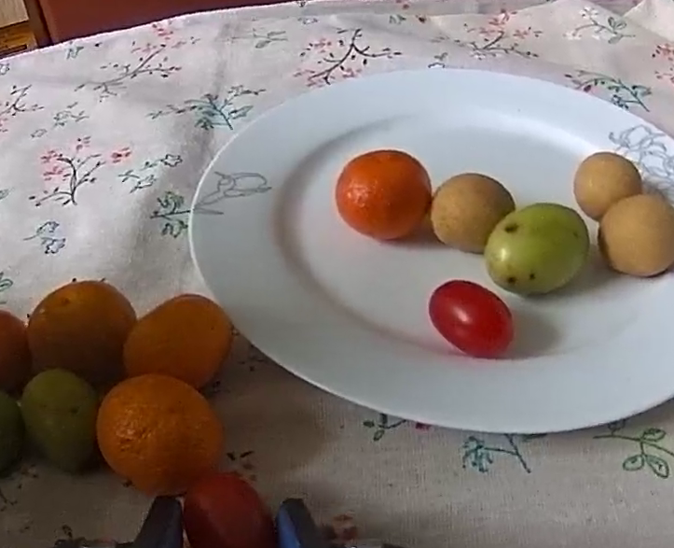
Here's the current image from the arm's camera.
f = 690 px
<question>Calculate the distance from the spot at pixel (513,173) to the spot at pixel (530,533). Answer in centimetres.</question>
<answer>15.6</answer>
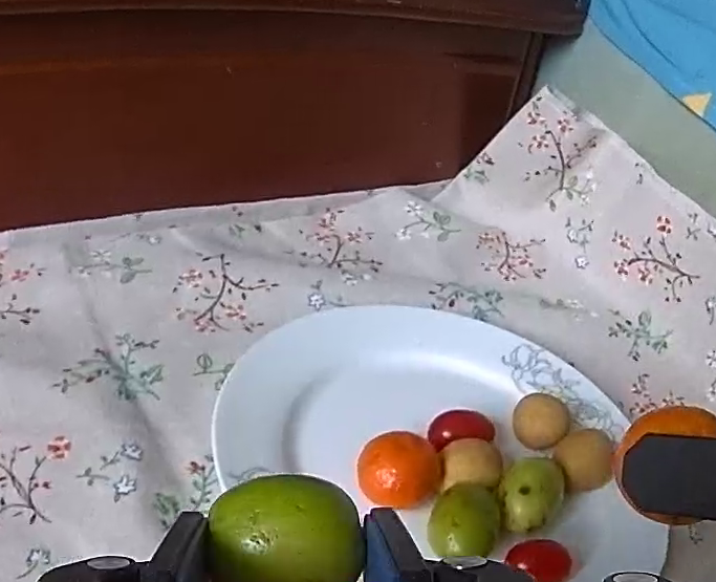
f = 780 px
<question>Calculate the distance from the spot at pixel (505,391) to the spot at pixel (528,327). Answer in centimetres.</question>
<answer>6.5</answer>
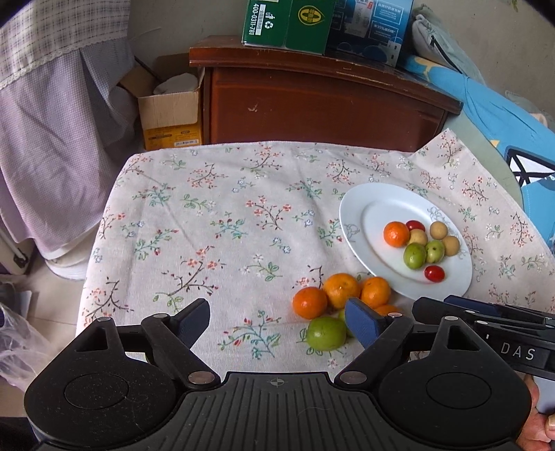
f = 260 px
<question>Calculate the distance from the spot at pixel (192,77) to the spot at pixel (321,342). Answer in centimetres.</question>
<answer>65.9</answer>
